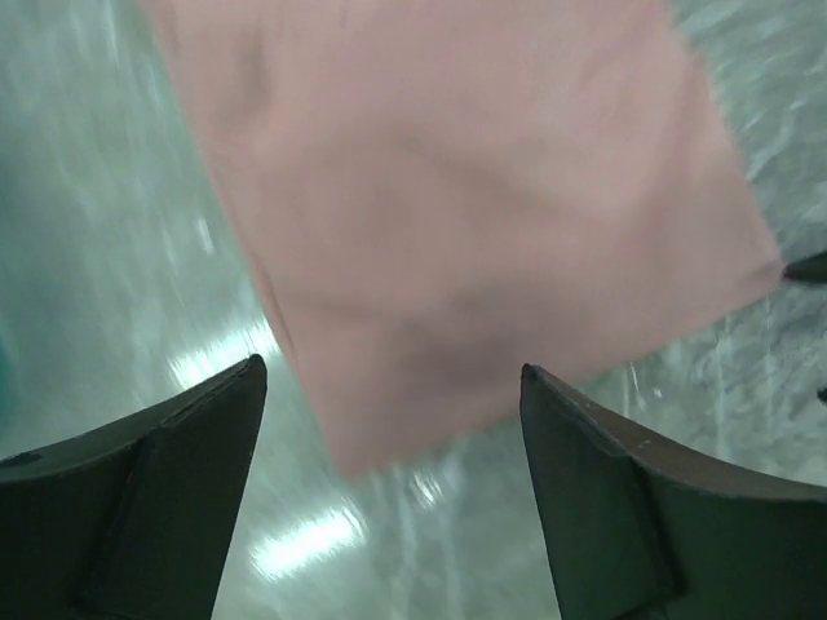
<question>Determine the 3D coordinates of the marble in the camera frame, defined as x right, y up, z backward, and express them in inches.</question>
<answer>(-5.8, 0.3, -10.2)</answer>
